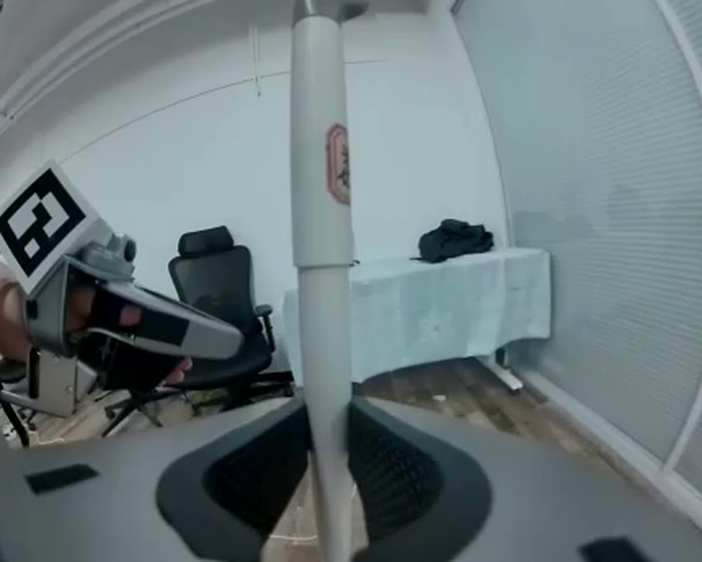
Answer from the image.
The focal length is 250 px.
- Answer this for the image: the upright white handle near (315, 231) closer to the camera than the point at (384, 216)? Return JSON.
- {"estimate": true}
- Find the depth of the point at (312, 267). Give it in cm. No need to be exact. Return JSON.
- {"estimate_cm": 10}
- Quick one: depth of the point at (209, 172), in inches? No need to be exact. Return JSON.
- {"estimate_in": 55}
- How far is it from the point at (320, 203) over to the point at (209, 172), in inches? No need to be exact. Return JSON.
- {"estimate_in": 68}
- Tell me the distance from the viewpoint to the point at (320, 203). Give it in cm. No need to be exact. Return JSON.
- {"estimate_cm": 9}
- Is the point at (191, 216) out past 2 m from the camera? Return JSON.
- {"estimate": false}
